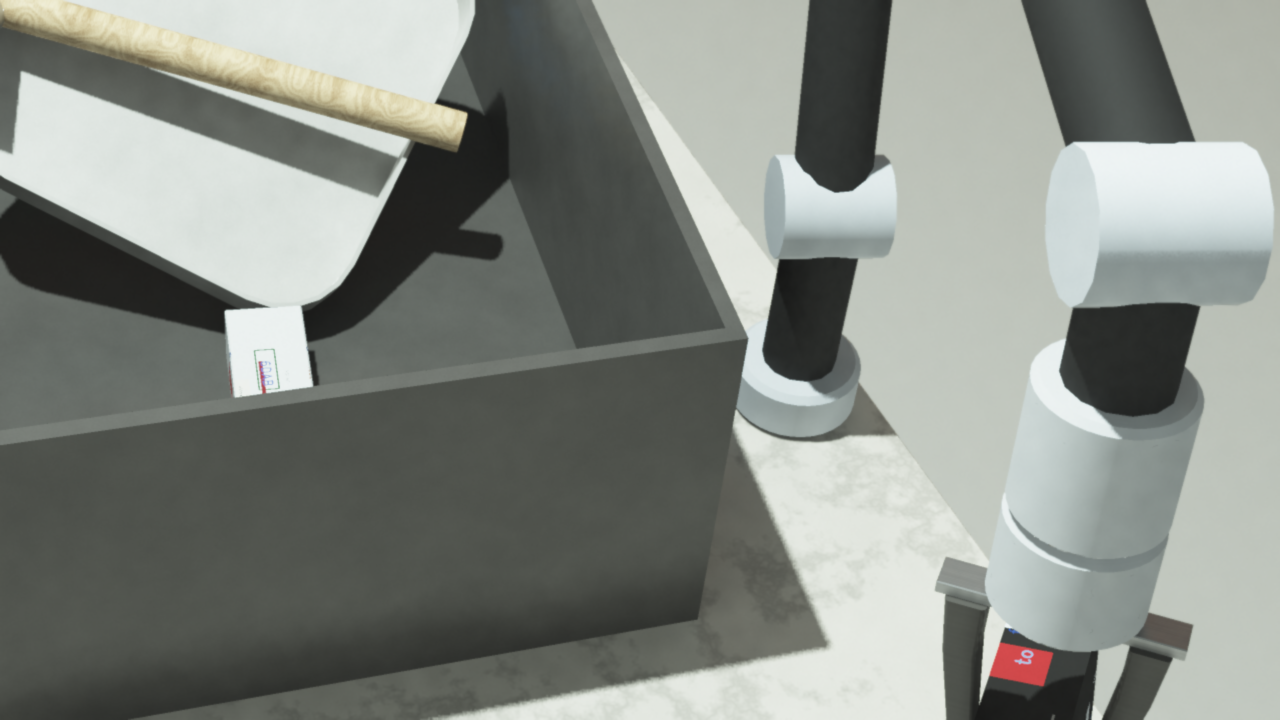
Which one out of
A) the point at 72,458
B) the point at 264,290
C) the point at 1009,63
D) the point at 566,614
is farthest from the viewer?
the point at 1009,63

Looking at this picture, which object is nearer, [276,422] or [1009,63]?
[276,422]

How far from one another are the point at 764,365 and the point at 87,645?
0.447 metres

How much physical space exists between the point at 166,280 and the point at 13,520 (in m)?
0.383

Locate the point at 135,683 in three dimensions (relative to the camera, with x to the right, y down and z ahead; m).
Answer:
(-0.260, 0.167, 1.231)

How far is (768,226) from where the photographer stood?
54.07 inches

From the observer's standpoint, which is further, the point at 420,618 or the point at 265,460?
the point at 420,618

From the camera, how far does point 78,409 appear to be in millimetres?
1399

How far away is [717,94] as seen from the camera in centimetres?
319.3

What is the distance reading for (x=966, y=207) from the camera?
307.7 cm

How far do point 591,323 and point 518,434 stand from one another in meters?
0.259

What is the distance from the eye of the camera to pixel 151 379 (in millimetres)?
1421

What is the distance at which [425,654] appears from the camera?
1285 millimetres

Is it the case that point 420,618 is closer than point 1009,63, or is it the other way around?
point 420,618

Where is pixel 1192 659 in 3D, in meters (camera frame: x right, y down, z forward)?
(0.595, 0.323, 2.575)

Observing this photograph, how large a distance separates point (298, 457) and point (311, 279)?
0.344 meters

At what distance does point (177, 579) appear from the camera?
3.883 ft

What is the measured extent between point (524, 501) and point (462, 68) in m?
0.525

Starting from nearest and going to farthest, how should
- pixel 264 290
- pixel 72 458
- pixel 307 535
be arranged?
pixel 72 458 < pixel 307 535 < pixel 264 290

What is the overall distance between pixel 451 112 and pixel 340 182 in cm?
9.0

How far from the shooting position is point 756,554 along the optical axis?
1.374 m

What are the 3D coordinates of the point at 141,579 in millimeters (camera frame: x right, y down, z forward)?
(-245, 108, 1176)

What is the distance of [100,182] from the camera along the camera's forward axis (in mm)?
1447
